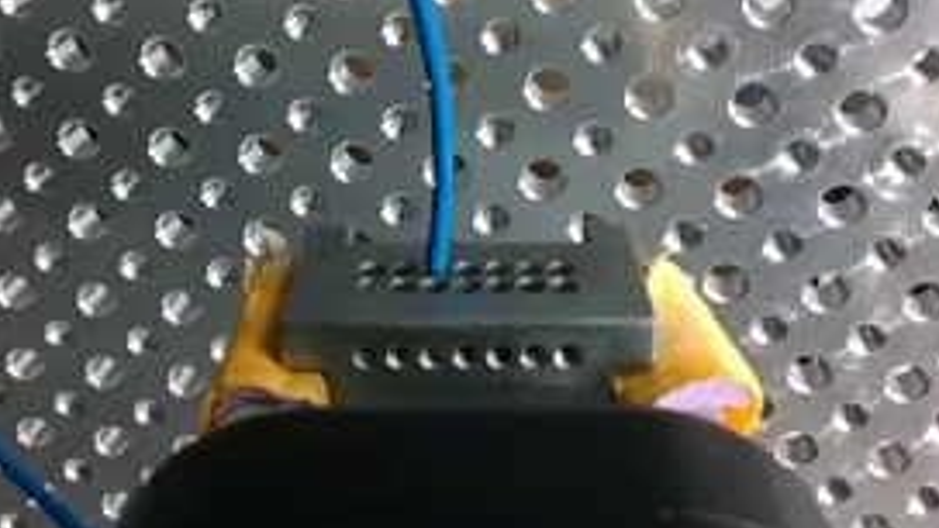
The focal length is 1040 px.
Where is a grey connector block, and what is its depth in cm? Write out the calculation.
Position in the image: (512, 333)
Opposite edges: (284, 317), (650, 317)
Apparent size = 650 − 284 = 366 px
True size ≈ 4.1 cm
Depth = focal length × true size / apparent size = 1040 × 4.1 / 366 = 11.7 cm
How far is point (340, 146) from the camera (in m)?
0.220
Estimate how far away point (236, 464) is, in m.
0.081
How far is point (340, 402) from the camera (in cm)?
12.1
